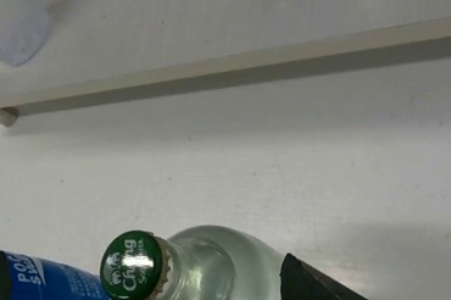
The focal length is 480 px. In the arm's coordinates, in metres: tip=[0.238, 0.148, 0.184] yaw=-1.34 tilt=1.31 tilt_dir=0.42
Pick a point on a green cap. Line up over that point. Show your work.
Green cap: pixel (133, 267)
Going straight down, the gripper lands at: (174, 280)
Error right in the picture ≈ -0.011 m
Error up in the picture ≈ 0.004 m
Picture right, in the arm's axes = (cos(yaw), sin(yaw)) = (cos(-1.34), sin(-1.34)) = (0.229, -0.973)
Picture up, in the arm's axes = (-sin(yaw), cos(yaw)) = (0.973, 0.229)
Move = error right × picture right + error up × picture up = -0.011 × (0.229, -0.973) + 0.004 × (0.973, 0.229) = (0.001, 0.012) m
Target = tip + move = (0.238, 0.148) + (0.001, 0.012) = (0.239, 0.160) m
Length of the move = √(0.001² + 0.012²) = 0.012 m
Lined up to begin with (within 0.02 m)? 0.012 < 0.02, so yes
